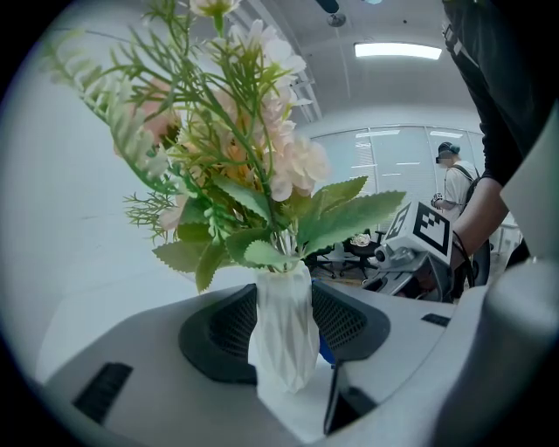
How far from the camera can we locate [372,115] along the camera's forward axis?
5.288ft
